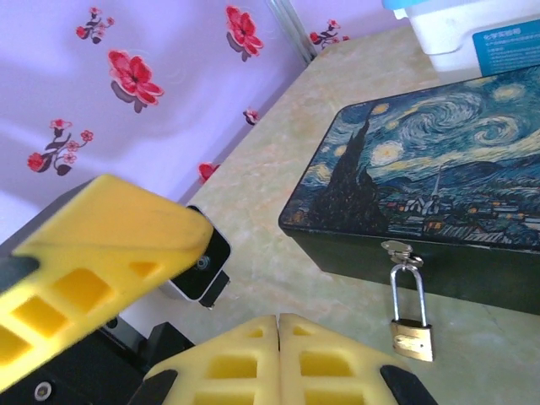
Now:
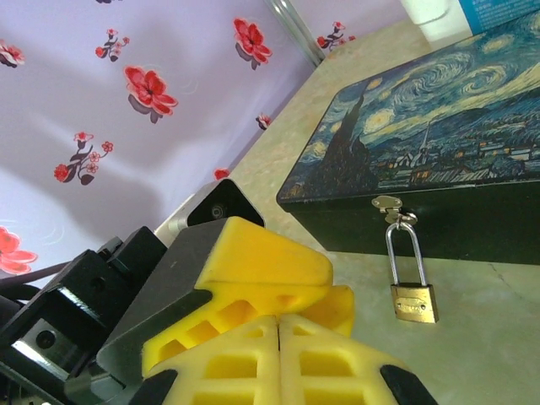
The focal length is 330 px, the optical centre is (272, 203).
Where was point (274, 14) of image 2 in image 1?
[268, 4]
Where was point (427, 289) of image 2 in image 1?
[427, 331]
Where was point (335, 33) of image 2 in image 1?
[329, 31]
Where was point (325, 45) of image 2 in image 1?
[317, 41]
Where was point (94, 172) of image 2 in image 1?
[72, 162]
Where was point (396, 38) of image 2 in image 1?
[392, 47]
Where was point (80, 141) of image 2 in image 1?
[57, 128]
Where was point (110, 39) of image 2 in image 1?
[93, 18]
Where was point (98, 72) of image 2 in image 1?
[77, 54]
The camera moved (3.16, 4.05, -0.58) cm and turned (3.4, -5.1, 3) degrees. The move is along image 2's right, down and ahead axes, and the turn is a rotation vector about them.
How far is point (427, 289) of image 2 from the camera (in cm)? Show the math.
Same point in image 1: (427, 331)
Lens distortion: small
With the camera's turn undone = (427, 331) rotated by (-3.4, 5.1, -3) degrees = (477, 351)
Disparity in y = 351 - 289 = 62 px
Pixels from centre = 351 - 203 = 148 px
Depth = (focal length * move down - pixels from centre * move ahead) / disparity = (330 * 4.05 - 148 * (-0.58)) / 62 = (1336.5 - (-85.84)) / 62 = 1422.34 / 62 = 22.9 cm
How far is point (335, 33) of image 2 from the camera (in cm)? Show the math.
Same point in image 1: (329, 31)
Lens distortion: small
With the camera's turn undone = (329, 31) rotated by (-3.4, 5.1, -3) degrees = (349, 49)
Disparity in y = 49 - 33 = 16 px
Pixels from centre = 49 - 203 = -154 px
Depth = (focal length * move down - pixels from centre * move ahead) / disparity = (330 * 4.05 - (-154) * (-0.58)) / 16 = (1336.5 - 89.32) / 16 = 1247.18 / 16 = 77.9 cm
